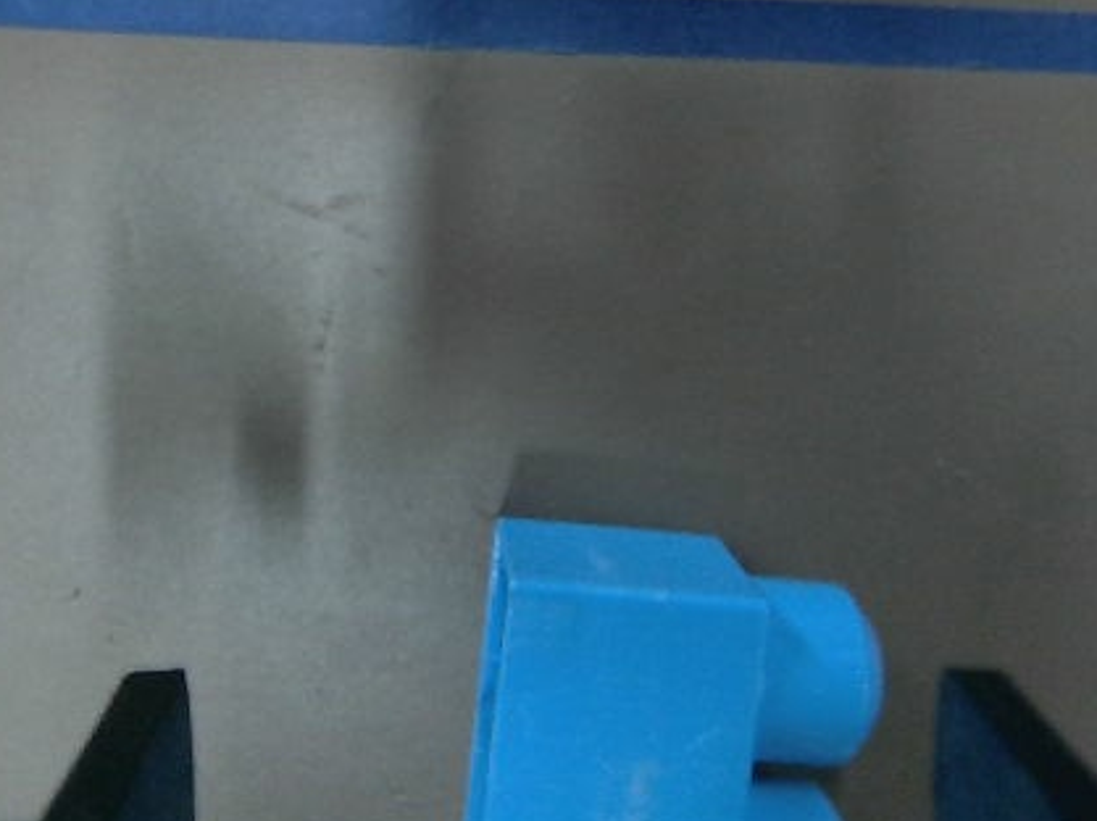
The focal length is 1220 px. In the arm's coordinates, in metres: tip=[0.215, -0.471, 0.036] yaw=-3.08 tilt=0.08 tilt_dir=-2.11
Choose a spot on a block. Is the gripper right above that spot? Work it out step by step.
Block: pixel (656, 706)
Where the gripper would land: (562, 655)
Offset right in the image ≈ 0.013 m
Offset up in the image ≈ -0.008 m
Image right, in the arm's axes = (cos(yaw), sin(yaw)) = (cos(-3.08), sin(-3.08)) = (-0.998, -0.062)
Image up, in the arm's axes = (-sin(yaw), cos(yaw)) = (0.062, -0.998)
Move = offset right · image right + offset up · image up = 0.013 · (-0.998, -0.062) + (-0.008) · (0.062, -0.998) = (-0.013, 0.007) m
Target = tip + move = (0.215, -0.471) + (-0.013, 0.007) = (0.202, -0.464) m
Distance to move = √((-0.013)² + 0.007²) = 0.015 m
Lined up (within 0.02 m)? 0.015 < 0.02, so yes
